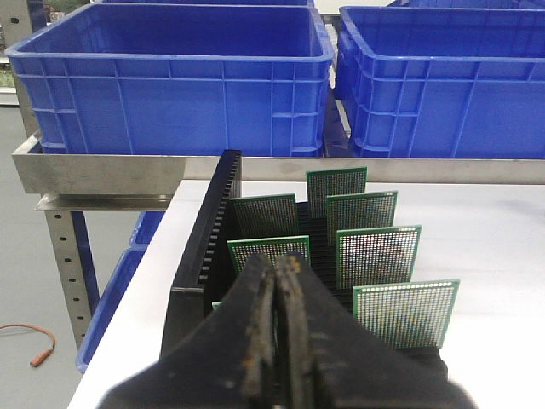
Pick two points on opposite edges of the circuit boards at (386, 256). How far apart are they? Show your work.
Physical span ≈ 6.1 cm
Endpoints: (336, 260), (415, 254)
Apparent span = sqrt((415 - 336)^2 + (260 - 254)^2) = 79 px
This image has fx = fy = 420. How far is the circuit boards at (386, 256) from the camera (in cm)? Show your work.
Depth = focal length * physical span / apparent span = 420 * 6.1 / 79 = 32.4 cm
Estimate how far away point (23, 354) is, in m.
1.181
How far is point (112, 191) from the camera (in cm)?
62.3
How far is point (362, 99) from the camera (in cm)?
58.8
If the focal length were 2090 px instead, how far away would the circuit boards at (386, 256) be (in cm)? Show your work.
Depth = focal length * physical span / apparent span = 2090 * 6.1 / 79 = 161.4 cm
